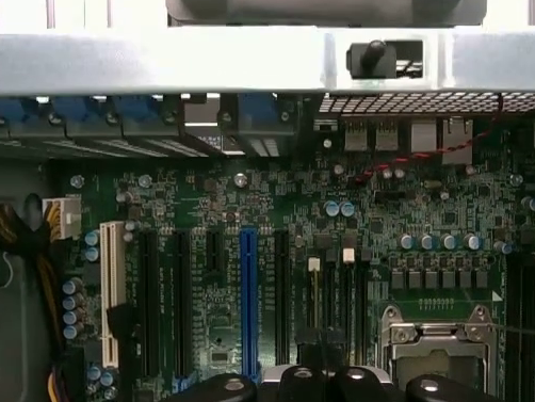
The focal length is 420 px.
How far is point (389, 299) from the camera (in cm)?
26.0
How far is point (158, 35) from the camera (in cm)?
10.6
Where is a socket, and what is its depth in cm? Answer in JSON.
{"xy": [438, 340], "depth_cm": 25.6}
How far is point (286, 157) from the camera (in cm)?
25.8
